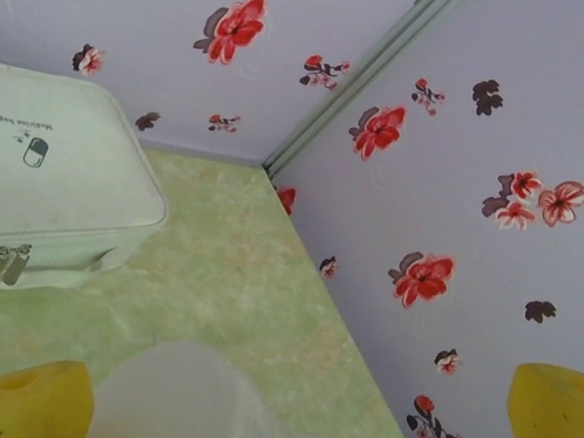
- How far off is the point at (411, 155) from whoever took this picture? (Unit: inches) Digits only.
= 31.3
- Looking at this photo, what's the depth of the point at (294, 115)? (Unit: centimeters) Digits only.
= 87.7
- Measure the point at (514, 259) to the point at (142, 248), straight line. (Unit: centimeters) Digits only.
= 53.4
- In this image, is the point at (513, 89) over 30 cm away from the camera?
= yes
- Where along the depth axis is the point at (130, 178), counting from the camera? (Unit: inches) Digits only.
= 20.1
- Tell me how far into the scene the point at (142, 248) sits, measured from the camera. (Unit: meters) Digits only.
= 0.587
